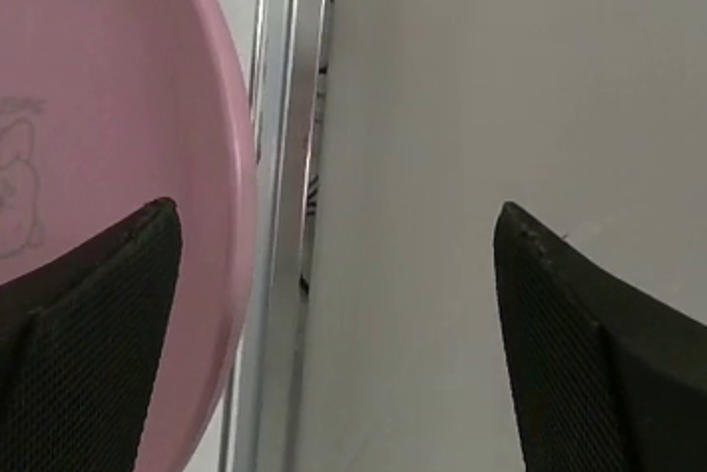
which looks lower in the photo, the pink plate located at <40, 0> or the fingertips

the fingertips

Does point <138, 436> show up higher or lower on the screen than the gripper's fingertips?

lower

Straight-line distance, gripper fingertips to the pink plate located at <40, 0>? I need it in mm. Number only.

106

